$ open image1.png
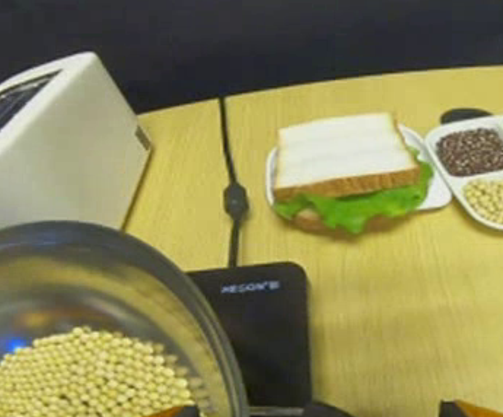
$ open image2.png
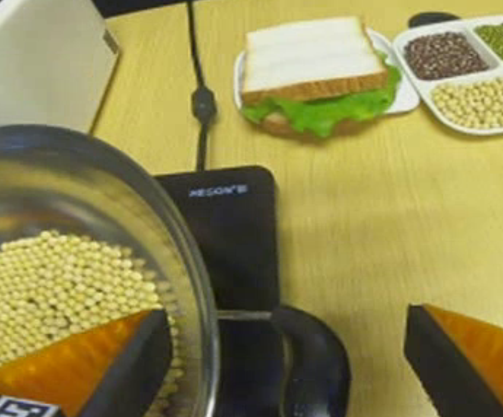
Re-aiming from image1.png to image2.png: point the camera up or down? down
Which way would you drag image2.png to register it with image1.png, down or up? down
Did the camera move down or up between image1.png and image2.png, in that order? down
